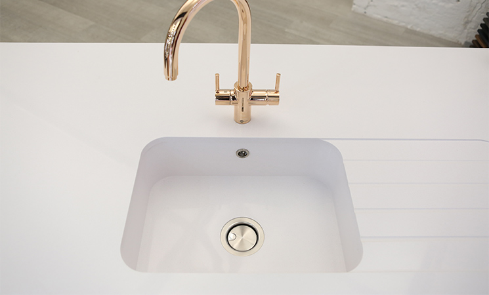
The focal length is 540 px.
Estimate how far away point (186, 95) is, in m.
1.410
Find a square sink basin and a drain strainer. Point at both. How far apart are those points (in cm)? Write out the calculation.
Square sink basin: pixel (241, 208), depth ≈ 137.3 cm
Drain strainer: pixel (242, 236), depth ≈ 132.6 cm
Offset in the image plane ≈ 6.4 cm
Depth offset = 137.3 − 132.6 = 4.7 cm
Straight-line distance = √(offset in the image plane² + depth offset²) = √(6.4² + 4.7²) = 7.9 cm
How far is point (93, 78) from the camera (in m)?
1.449
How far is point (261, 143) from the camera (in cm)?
135.0
